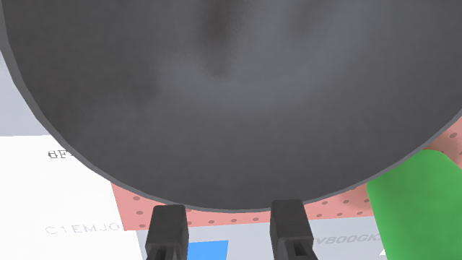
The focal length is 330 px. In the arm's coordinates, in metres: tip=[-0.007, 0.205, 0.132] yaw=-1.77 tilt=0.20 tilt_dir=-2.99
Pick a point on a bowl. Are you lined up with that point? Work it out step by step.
Bowl: at (237, 91)
Where the gripper would land: (212, 80)
Error right in the image ≈ 0.012 m
Error up in the image ≈ -0.007 m
Image right, in the arm's axes = (cos(yaw), sin(yaw)) = (cos(-1.77), sin(-1.77)) = (-0.198, -0.980)
Image up, in the arm's axes = (-sin(yaw), cos(yaw)) = (0.980, -0.198)
Move = error right × image right + error up × image up = 0.012 × (-0.198, -0.980) + (-0.007) × (0.980, -0.198) = (-0.009, -0.010) m
Target = tip + move = (-0.007, 0.205) + (-0.009, -0.010) = (-0.016, 0.195) m
Length of the move = √((-0.009)² + (-0.010)²) = 0.013 m
Lined up (within 0.02 m)? 0.013 < 0.02, so yes
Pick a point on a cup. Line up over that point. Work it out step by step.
Cup: at (419, 208)
Where the gripper would land: (212, 80)
Error right in the image ≈ 0.113 m
Error up in the image ≈ -0.073 m
Image right, in the arm's axes = (cos(yaw), sin(yaw)) = (cos(-1.77), sin(-1.77)) = (-0.198, -0.980)
Image up, in the arm's axes = (-sin(yaw), cos(yaw)) = (0.980, -0.198)
Move = error right × image right + error up × image up = 0.113 × (-0.198, -0.980) + (-0.073) × (0.980, -0.198) = (-0.094, -0.096) m
Target = tip + move = (-0.007, 0.205) + (-0.094, -0.096) = (-0.101, 0.109) m
Length of the move = √((-0.094)² + (-0.096)²) = 0.134 m
Lined up before the move (within 0.02 m)? 0.134 ≥ 0.02, so no
